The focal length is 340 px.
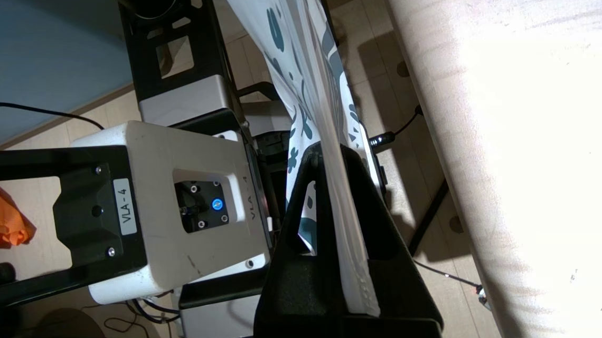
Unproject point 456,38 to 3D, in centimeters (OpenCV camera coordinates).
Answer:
(10.8, -9.1, 23.5)

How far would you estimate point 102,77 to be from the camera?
113.1 cm

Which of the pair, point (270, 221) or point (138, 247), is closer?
point (138, 247)

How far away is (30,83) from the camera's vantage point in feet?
3.36

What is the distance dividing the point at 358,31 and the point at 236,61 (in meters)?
0.41

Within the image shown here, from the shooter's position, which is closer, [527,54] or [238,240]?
[527,54]

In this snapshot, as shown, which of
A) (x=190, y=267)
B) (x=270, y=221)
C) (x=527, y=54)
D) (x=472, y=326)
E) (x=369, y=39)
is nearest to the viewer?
(x=527, y=54)

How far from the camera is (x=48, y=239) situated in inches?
53.67

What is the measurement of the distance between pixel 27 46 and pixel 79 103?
0.36 metres

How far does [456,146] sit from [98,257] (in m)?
0.26

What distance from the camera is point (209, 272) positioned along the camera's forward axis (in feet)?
1.04

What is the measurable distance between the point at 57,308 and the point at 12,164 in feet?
4.71

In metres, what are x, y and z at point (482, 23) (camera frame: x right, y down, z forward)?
(0.123, -0.099, 0.229)

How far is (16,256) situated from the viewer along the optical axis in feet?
4.62

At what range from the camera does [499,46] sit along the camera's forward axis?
0.738ft

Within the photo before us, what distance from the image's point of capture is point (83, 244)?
0.24 metres

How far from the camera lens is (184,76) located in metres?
0.50

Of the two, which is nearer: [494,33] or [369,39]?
[494,33]

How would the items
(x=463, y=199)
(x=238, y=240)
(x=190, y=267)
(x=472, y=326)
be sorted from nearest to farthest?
(x=463, y=199) < (x=190, y=267) < (x=238, y=240) < (x=472, y=326)

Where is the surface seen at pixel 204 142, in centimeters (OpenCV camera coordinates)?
(-10.7, -2.9, 37.8)

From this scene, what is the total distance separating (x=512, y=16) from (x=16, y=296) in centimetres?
34.9

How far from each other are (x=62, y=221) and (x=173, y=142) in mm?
112

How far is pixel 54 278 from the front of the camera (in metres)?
0.20
